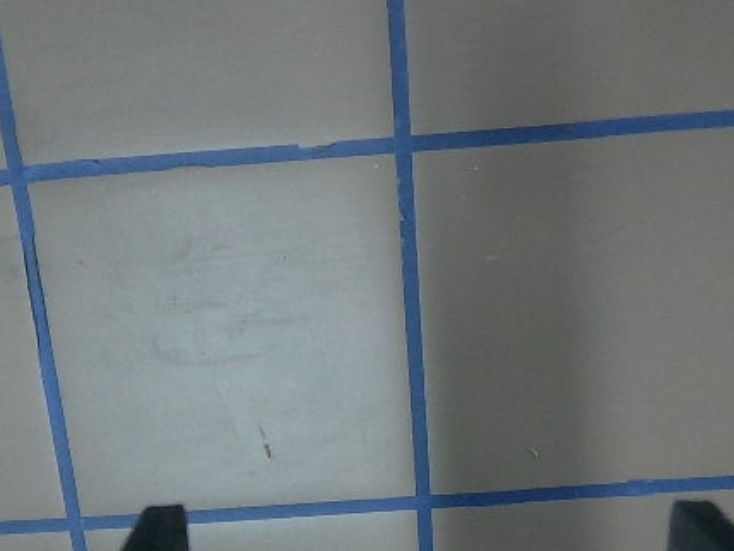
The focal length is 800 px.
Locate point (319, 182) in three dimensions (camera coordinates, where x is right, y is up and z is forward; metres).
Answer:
(-0.029, 0.057, 0.497)

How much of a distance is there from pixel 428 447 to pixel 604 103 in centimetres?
24.3

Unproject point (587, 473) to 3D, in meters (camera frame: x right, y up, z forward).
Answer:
(0.148, -0.132, 0.529)

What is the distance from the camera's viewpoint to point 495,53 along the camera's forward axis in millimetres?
482

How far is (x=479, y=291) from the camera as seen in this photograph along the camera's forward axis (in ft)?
1.665

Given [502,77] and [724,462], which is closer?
[502,77]

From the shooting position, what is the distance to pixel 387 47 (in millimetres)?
482

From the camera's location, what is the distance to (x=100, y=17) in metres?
0.481

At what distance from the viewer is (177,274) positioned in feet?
1.667

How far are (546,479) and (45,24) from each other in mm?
424

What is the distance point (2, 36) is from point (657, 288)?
427mm

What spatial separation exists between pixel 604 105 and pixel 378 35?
0.463 feet

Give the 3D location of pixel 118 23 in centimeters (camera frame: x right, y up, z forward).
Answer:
(-14.6, 14.8, 48.1)

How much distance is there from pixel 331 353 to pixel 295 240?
77 millimetres

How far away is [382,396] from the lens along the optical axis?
0.521m

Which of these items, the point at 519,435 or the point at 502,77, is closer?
the point at 502,77

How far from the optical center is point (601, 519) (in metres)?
0.535

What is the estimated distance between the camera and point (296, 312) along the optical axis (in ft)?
1.679

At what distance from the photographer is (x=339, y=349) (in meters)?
0.516

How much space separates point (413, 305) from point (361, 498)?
0.138 meters
